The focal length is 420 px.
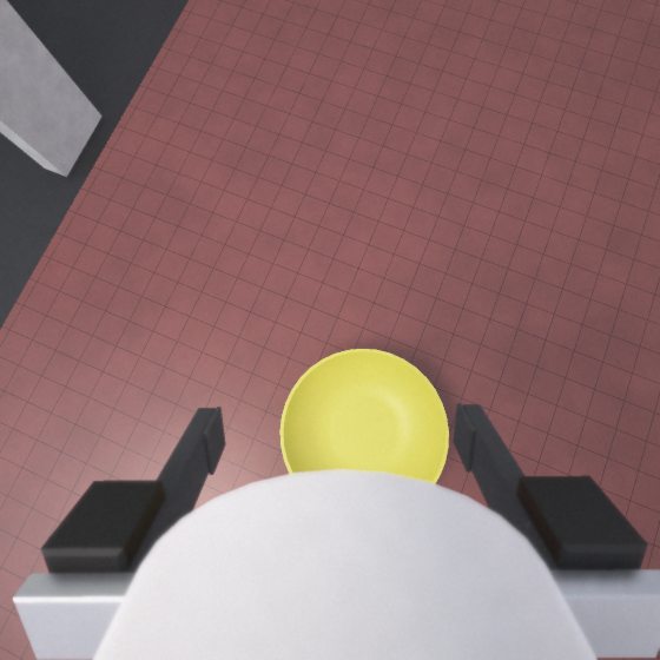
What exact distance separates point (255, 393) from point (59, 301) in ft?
0.791

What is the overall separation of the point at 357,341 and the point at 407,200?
0.549ft

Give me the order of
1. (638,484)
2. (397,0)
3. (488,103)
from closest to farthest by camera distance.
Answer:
(638,484) → (488,103) → (397,0)

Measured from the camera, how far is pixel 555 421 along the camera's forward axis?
412 mm

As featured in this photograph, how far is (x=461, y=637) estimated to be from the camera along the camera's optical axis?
1.66 inches

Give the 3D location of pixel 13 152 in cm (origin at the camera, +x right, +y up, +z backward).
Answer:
(-113.5, 63.6, -150.1)

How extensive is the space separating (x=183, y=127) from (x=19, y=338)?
29.9 cm

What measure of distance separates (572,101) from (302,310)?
392 millimetres

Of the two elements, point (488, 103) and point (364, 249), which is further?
point (488, 103)

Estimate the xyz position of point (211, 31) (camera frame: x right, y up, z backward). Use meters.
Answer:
(-0.147, 0.371, -0.520)

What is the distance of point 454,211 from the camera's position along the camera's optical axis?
18.10 inches

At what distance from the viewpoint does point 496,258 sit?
17.60 inches

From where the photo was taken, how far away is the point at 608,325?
1.405 feet

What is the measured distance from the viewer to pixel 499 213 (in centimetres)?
45.7

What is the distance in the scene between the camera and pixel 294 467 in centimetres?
38.2

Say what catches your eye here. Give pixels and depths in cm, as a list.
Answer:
- bowl (364,417): 41.6 cm

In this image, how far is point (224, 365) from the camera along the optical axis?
43.6cm

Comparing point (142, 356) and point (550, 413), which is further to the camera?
point (142, 356)
